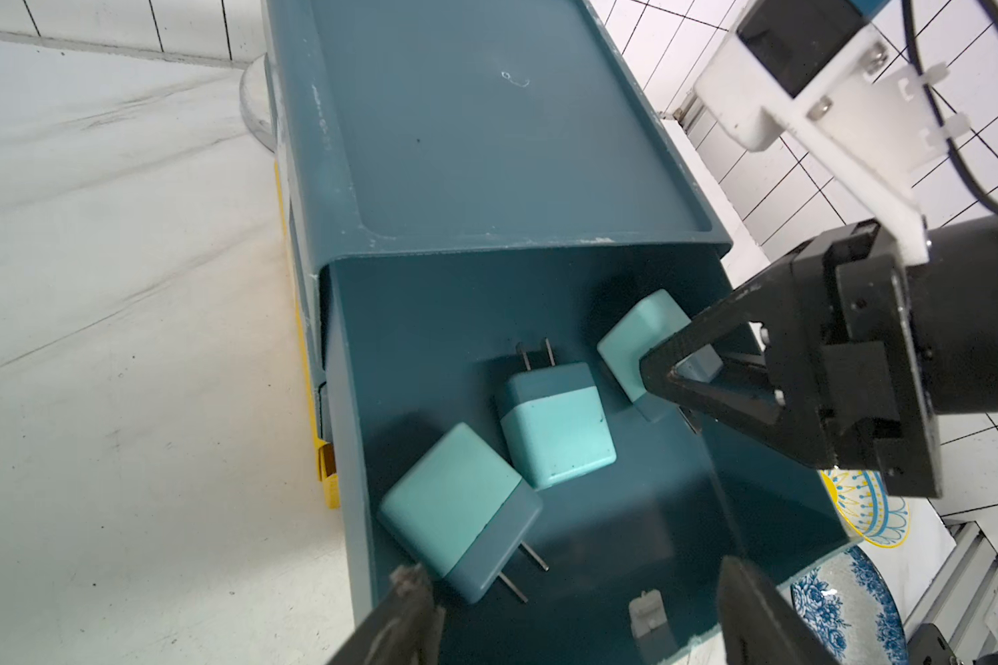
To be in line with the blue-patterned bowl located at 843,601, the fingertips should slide 25.2 centimeters to the right.
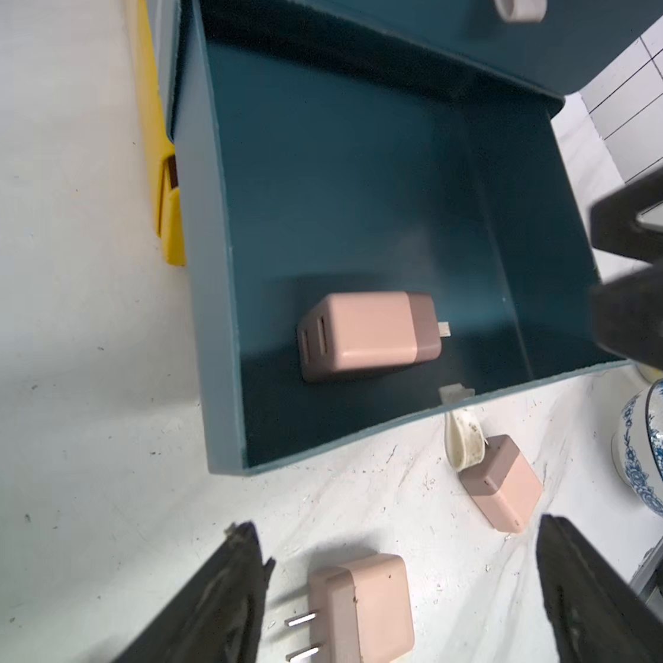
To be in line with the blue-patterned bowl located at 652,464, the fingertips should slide 21.1 centimeters to the right.
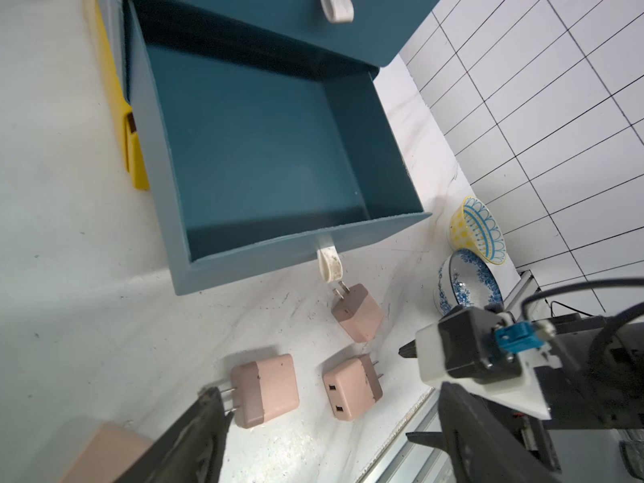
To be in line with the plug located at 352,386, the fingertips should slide 2.7 centimeters to the right.
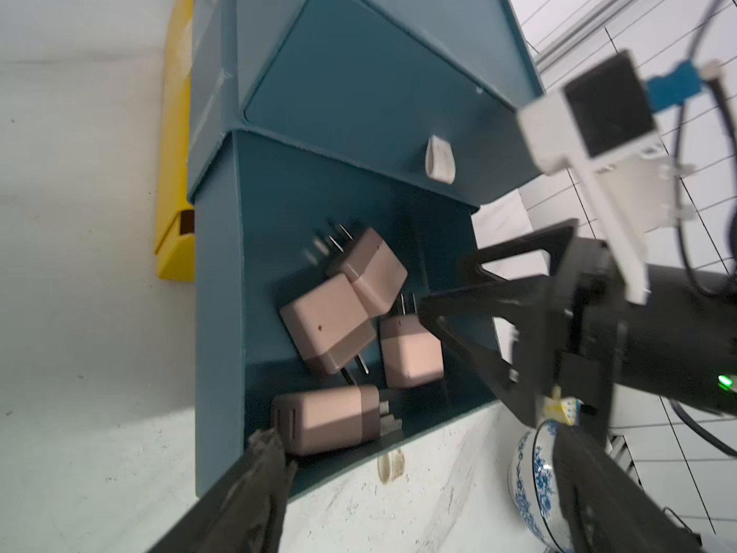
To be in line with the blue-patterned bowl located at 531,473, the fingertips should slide 2.5 centimeters to the right.
